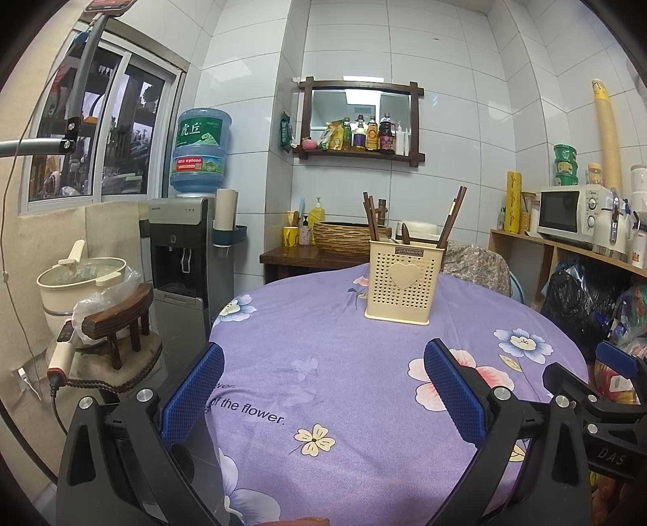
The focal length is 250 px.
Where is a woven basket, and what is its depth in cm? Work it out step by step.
Position in the image: (340, 238)
Endpoints: (340, 254), (342, 222)
Size in pixels = √((342 − 340)² + (254 − 222)²) = 32 px
Physical size ≈ 13.9 cm
Distance = focal length × physical size / size in pixels = 250 × 13.9 / 32 = 108.6 cm
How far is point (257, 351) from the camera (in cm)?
34.7
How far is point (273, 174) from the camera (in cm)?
114.4
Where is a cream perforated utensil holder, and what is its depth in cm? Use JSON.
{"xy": [403, 272], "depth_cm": 44.2}
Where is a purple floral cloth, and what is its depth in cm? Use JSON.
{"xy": [326, 417], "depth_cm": 23.0}
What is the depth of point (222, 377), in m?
0.274
